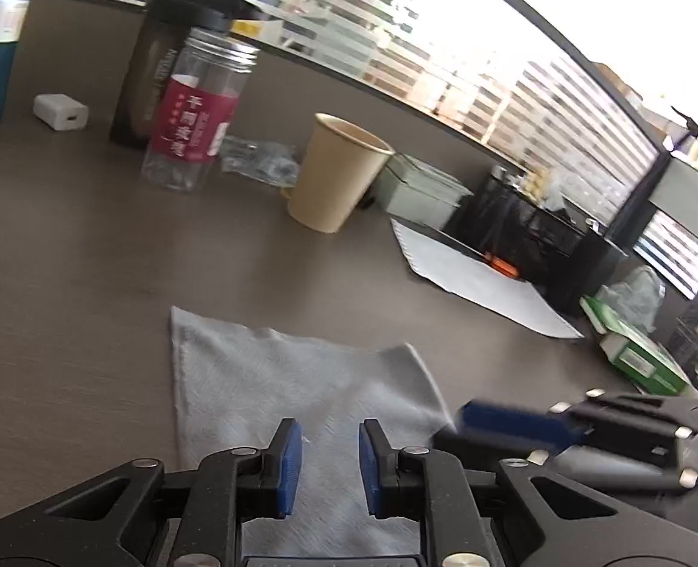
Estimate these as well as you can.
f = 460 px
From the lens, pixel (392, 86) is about 54 centimetres away.
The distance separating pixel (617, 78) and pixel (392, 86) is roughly 188 centimetres.
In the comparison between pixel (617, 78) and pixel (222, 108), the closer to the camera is pixel (222, 108).
